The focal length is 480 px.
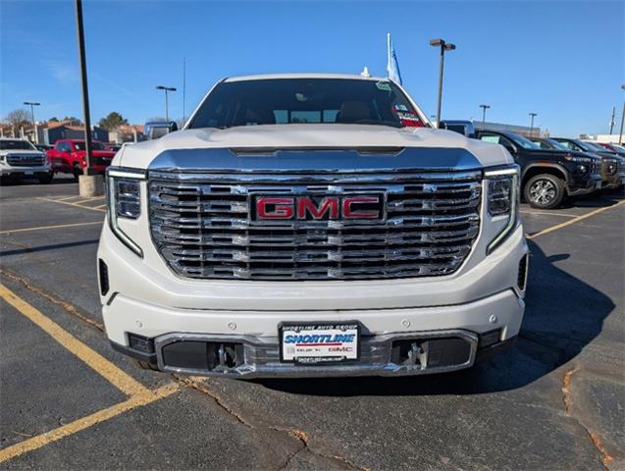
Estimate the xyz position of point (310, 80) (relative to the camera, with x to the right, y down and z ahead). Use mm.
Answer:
(-17, -1366, 4270)

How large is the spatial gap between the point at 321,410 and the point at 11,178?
20321mm

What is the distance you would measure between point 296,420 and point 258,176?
1363mm

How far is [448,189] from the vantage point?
7.65ft

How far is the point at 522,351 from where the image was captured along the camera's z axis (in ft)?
11.5

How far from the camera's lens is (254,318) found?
87.1 inches

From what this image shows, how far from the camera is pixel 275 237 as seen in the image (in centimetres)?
229

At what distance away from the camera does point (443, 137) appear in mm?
2623

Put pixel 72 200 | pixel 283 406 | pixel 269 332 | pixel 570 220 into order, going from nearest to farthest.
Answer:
pixel 269 332 → pixel 283 406 → pixel 570 220 → pixel 72 200

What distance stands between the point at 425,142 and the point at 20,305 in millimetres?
3949

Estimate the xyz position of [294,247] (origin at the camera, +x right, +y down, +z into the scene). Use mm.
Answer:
(-84, 58, 2299)

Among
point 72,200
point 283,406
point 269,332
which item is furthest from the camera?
point 72,200

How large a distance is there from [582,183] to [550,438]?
1054 centimetres

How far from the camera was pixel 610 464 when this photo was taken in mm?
2289

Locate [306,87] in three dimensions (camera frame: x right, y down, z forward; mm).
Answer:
(-51, -1279, 4184)

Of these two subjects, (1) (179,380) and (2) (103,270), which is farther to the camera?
(1) (179,380)

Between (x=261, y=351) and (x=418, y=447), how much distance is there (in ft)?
3.07

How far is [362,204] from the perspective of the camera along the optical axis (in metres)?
2.27

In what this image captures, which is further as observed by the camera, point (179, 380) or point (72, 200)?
point (72, 200)

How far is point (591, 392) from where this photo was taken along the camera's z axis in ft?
9.71

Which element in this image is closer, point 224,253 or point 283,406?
point 224,253

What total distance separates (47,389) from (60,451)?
2.30 ft

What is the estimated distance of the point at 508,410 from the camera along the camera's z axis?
9.02 ft
